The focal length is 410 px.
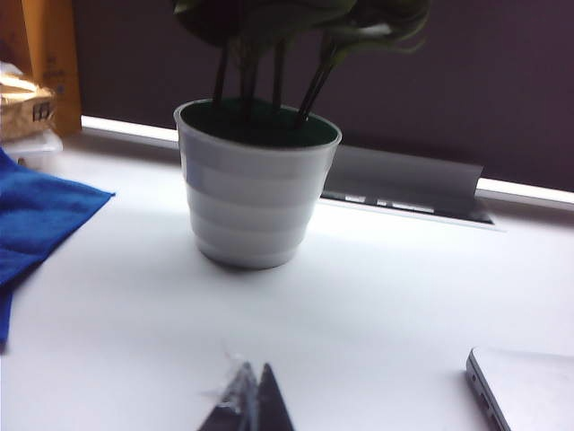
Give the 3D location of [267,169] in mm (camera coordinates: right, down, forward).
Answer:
(-22, -39, 335)

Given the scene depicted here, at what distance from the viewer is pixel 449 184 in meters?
0.65

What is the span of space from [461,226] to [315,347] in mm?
336

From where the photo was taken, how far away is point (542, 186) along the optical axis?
0.69m

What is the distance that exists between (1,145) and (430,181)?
1.953 ft

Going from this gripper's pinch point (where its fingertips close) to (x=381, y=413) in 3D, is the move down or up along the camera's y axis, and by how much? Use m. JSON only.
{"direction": "down", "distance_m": 0.094}

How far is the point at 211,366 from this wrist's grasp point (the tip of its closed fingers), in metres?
0.21

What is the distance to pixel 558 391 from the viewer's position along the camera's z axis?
28.8cm

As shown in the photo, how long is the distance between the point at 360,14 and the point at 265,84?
36.7 cm

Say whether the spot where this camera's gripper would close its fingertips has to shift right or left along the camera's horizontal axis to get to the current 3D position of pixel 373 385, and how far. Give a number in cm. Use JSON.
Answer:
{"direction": "right", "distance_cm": 6.6}

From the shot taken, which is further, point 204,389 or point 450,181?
point 450,181

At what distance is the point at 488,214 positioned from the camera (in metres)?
0.62

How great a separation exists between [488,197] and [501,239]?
15.9cm

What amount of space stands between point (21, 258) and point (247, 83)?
24.7 centimetres

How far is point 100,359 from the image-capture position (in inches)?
11.01

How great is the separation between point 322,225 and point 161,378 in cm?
28.0

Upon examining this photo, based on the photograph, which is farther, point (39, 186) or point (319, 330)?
point (39, 186)

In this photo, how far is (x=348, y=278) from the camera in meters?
0.41

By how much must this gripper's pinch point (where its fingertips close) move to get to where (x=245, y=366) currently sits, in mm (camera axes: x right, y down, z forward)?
(-26, 70, 197)

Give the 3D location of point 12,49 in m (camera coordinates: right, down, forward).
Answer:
(-0.375, -0.221, 0.538)

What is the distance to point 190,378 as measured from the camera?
276mm

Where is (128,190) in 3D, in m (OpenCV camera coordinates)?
(-0.208, -0.032, 0.512)

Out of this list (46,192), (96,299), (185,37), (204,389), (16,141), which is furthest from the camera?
(185,37)

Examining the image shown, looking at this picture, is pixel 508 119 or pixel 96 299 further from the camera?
pixel 508 119

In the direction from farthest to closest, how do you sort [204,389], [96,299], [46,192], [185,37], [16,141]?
1. [185,37]
2. [16,141]
3. [46,192]
4. [96,299]
5. [204,389]

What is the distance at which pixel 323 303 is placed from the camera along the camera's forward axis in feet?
1.21

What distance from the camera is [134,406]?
252mm
